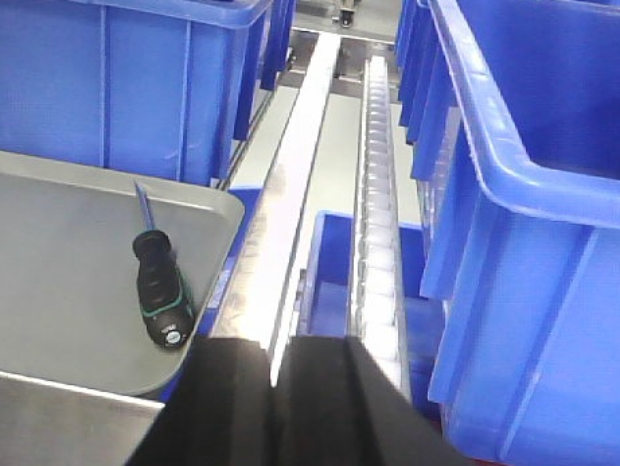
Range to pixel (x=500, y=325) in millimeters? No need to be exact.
316
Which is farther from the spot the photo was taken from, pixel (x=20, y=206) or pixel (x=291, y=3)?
pixel (x=291, y=3)
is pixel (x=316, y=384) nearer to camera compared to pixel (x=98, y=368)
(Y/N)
Y
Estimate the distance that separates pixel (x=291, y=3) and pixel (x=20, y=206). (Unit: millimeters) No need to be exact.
497
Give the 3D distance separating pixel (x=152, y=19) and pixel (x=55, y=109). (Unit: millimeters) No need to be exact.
116
